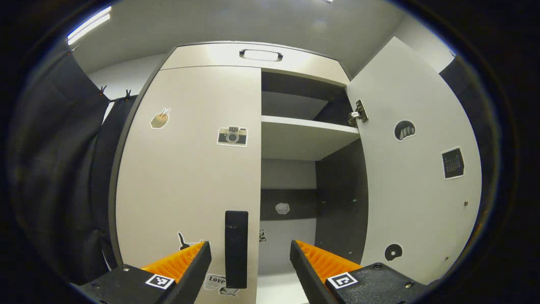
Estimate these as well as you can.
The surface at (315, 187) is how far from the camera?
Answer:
It's about 0.595 m away.
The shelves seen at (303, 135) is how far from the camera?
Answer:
It's about 0.363 m away.
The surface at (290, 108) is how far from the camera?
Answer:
It's about 0.524 m away.
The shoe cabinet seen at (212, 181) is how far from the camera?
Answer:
It's about 0.238 m away.
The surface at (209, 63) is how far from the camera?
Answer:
It's about 0.332 m away.
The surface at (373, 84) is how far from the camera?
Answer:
It's about 0.282 m away.
